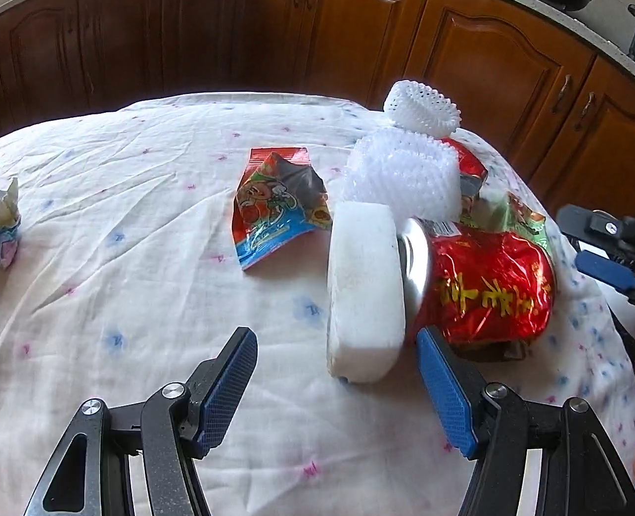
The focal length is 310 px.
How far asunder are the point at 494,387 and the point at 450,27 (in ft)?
2.714

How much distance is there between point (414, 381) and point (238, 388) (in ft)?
0.303

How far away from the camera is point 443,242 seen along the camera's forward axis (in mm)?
147

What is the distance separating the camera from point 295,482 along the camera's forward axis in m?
0.106

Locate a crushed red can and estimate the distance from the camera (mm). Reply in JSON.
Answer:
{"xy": [487, 292], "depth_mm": 128}

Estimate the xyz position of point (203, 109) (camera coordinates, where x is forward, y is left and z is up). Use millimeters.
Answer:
(287, 126, 159)

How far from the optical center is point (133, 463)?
96 mm

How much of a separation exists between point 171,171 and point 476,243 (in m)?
0.221

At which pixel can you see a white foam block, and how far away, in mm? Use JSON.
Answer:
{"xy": [366, 294], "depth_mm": 118}

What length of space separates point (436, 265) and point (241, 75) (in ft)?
4.630

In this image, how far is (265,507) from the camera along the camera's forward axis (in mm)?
96

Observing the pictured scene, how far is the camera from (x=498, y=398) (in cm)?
6.7

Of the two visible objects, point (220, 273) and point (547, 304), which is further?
point (220, 273)

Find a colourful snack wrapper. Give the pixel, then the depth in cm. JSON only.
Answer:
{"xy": [275, 205], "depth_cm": 18.0}

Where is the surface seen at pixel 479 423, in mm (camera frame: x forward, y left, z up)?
(64, -42, -44)

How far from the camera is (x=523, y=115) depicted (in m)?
0.554

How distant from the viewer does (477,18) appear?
1.596 ft

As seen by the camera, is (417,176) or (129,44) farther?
(129,44)

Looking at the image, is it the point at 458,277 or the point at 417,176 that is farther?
the point at 417,176

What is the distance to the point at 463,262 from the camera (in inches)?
5.40
